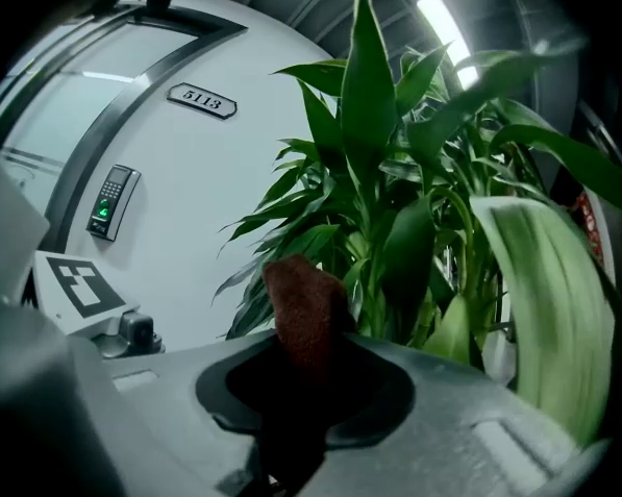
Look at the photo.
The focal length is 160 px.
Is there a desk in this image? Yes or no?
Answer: No.
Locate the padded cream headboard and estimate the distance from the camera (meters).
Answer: I can't see the padded cream headboard here.
